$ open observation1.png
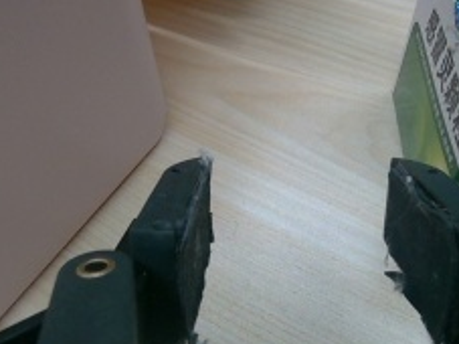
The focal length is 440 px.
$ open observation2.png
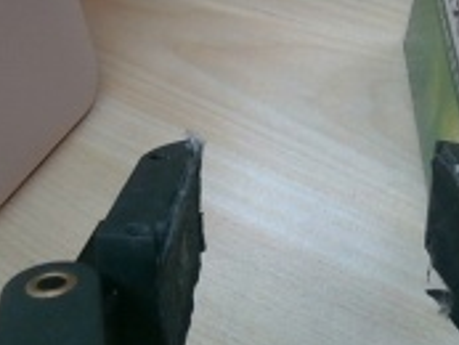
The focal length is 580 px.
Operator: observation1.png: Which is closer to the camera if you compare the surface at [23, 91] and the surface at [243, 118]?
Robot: The surface at [23, 91].
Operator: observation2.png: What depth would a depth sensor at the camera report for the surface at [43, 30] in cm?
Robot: 16.5 centimeters.
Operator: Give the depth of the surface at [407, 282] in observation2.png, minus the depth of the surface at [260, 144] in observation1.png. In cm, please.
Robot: -4.2 centimeters.
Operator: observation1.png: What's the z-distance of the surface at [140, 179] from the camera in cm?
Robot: 19.6 centimeters.
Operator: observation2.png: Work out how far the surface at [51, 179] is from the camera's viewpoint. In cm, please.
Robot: 18.7 centimeters.
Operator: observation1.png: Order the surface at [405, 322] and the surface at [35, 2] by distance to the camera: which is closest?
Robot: The surface at [35, 2].
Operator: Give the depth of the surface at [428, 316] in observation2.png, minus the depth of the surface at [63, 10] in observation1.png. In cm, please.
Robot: 2.4 centimeters.
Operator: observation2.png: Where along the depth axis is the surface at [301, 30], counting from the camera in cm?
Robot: 21.9 centimeters.
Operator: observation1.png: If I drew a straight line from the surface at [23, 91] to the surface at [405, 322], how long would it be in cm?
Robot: 14.4 centimeters.
